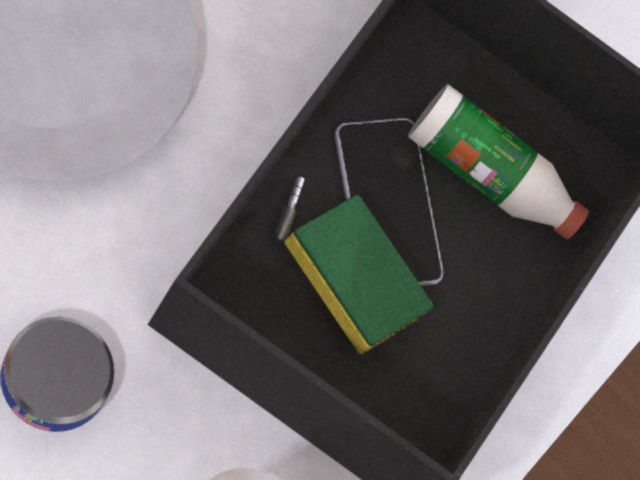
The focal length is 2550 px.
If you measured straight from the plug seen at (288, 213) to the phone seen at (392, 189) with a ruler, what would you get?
0.3 feet
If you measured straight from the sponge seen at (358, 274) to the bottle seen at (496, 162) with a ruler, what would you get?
0.5 feet
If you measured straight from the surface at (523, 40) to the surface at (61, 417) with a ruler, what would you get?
1.6 feet
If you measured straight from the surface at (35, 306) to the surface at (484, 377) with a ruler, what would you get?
1.2 feet
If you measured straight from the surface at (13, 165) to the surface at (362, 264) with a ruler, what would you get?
0.9 feet
